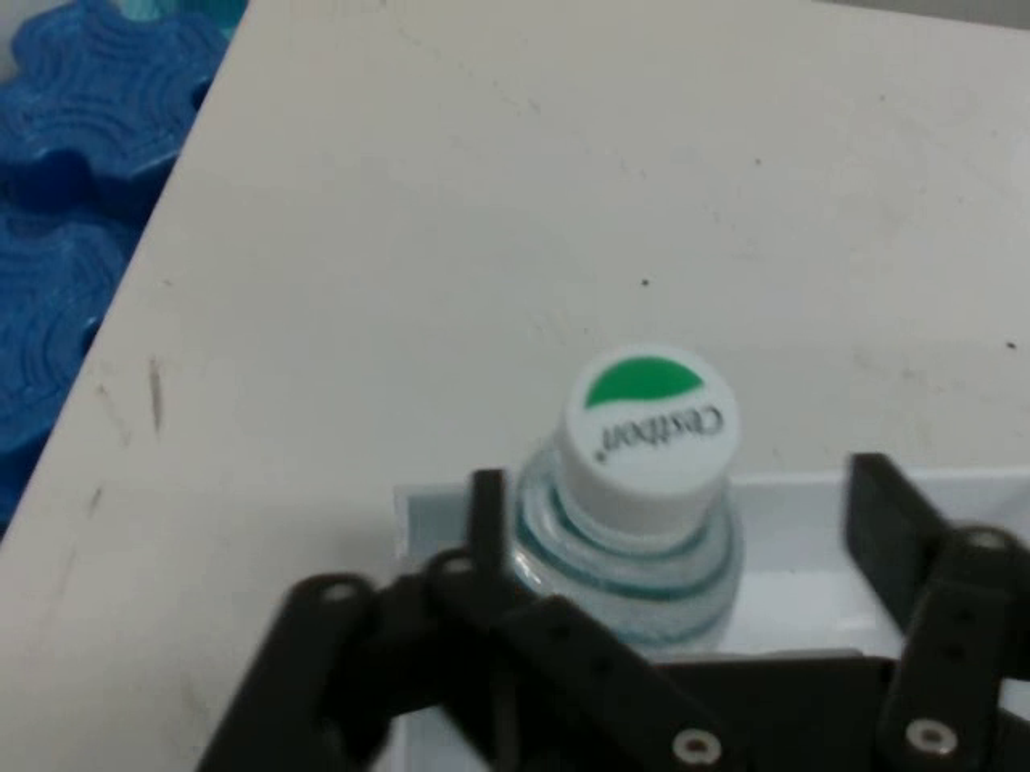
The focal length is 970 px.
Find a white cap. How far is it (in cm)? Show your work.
Location: (649, 433)
Endpoints: (616, 531), (677, 350)
Size in pixels = sqrt((677 - 616)**2 + (531 - 350)**2) = 191 px
Actual size ~ 3.4 cm
Distance from the camera = focal length * actual size / size in pixels = 970 * 3.4 / 191 = 17.3 cm
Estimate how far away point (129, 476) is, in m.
0.367
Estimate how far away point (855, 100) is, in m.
0.480
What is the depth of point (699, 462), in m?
0.161
